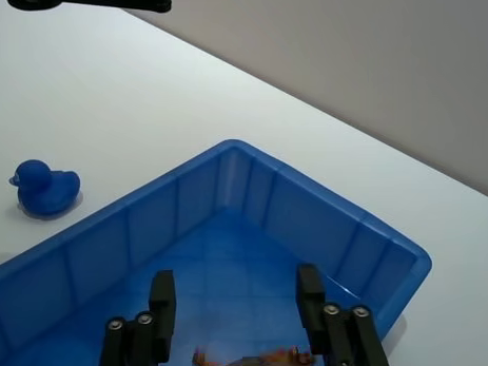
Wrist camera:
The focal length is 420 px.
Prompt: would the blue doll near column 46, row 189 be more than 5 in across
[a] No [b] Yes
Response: a

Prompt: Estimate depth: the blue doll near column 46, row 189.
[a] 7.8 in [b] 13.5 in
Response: b

